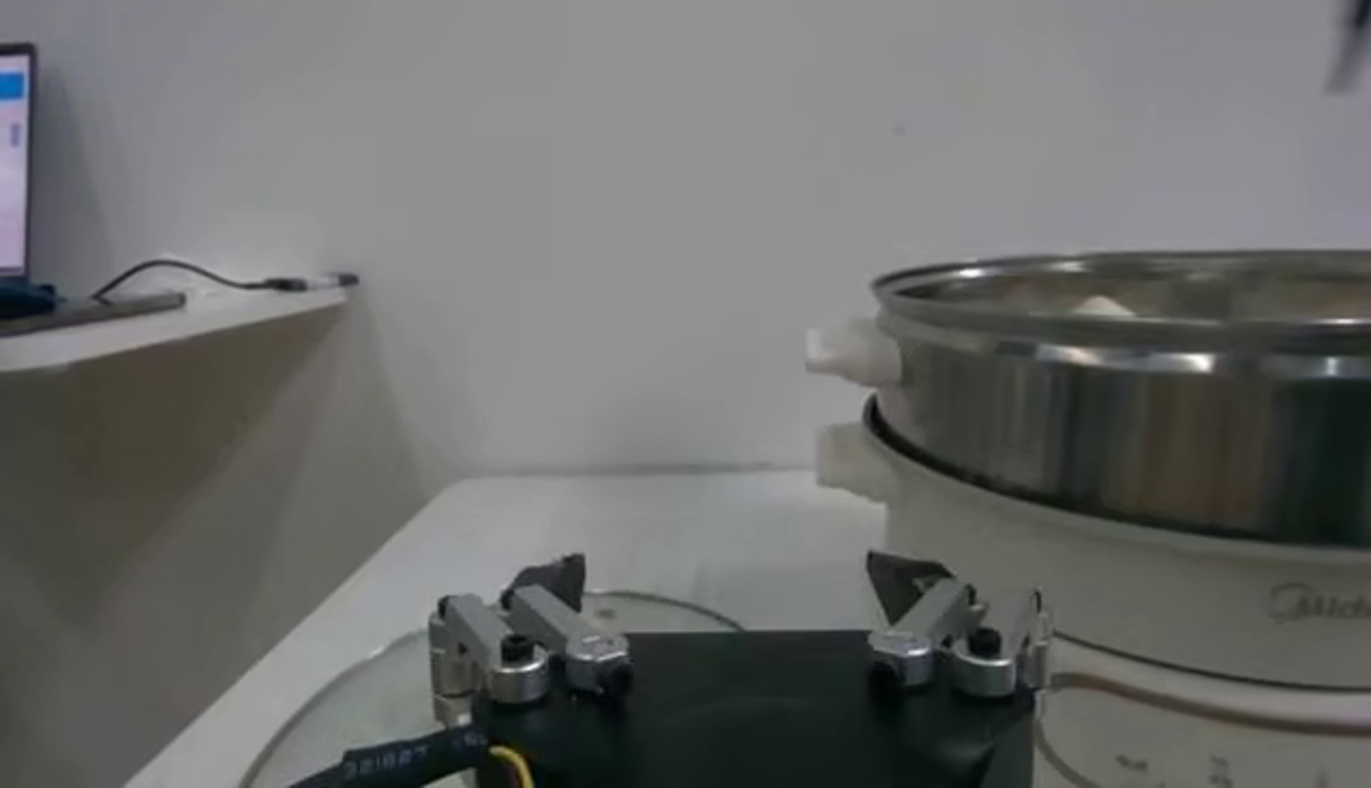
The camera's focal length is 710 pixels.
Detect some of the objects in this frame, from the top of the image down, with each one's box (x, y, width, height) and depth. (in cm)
stainless steel steamer: [870, 251, 501, 295], 22.4 cm
white electric cooker: [808, 253, 563, 535], 23.3 cm

